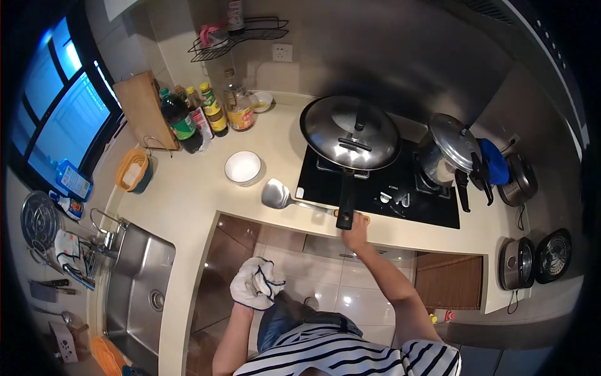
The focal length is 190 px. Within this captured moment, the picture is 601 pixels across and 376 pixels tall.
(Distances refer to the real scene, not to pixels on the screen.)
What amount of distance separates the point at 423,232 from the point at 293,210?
1.739 ft

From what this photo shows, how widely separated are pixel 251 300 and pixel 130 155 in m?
0.85

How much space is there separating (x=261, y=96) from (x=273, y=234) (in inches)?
37.69

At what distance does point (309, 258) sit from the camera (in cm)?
137.2

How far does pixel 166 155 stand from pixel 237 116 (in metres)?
0.41

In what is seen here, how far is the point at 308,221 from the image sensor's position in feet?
2.08

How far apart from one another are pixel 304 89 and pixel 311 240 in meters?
1.04

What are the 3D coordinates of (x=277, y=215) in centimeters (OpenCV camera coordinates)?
(-7.5, 7.6, 64.0)

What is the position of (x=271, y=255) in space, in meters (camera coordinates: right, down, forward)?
(-0.208, 0.460, 1.345)

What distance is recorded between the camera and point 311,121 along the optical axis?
590mm

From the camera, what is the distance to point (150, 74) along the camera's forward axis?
40.6 cm

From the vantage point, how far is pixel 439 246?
647mm

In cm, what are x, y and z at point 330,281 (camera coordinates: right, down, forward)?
(21.0, 62.7, 124.1)

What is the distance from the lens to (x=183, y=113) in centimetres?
57.4

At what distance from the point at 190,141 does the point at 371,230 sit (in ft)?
2.58

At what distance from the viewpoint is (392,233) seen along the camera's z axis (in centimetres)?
62.5

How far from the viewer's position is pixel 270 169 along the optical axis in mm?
702

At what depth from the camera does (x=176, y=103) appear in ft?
1.73
